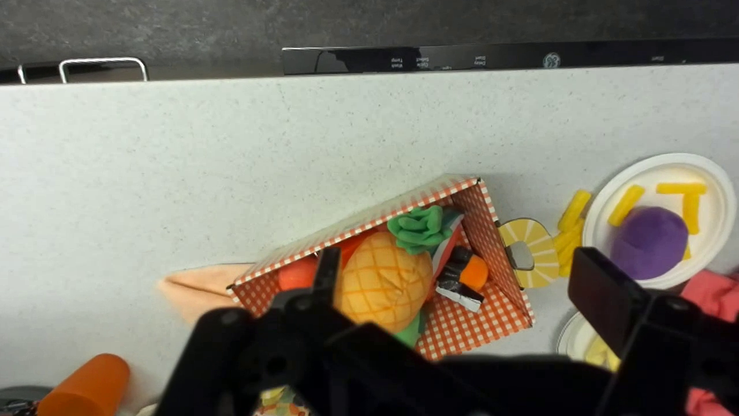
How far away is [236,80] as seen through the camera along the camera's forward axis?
448 mm

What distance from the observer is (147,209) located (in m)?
0.494

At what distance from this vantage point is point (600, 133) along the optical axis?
0.472 m

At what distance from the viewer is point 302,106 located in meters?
0.455

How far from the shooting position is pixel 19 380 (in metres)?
0.576

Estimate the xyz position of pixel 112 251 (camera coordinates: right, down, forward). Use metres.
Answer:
(-0.312, 0.051, 0.512)

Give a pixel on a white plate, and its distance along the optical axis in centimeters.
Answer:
(712, 226), 51.2 centimeters

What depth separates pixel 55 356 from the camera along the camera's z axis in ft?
1.851

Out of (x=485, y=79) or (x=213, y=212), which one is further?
(x=213, y=212)

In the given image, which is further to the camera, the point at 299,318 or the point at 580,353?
the point at 580,353

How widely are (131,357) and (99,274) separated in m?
0.129

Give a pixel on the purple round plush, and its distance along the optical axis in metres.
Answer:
[650,242], 0.449 metres

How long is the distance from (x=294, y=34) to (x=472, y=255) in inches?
43.27

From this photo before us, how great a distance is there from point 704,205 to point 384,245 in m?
0.405

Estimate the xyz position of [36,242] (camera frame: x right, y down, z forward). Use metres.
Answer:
(-0.399, 0.040, 0.506)

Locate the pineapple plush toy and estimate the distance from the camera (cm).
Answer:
(384, 282), 37.5 cm

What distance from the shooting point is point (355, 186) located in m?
0.489

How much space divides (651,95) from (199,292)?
558 millimetres

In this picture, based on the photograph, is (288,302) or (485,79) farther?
(485,79)

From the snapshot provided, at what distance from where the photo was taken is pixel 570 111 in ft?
1.517
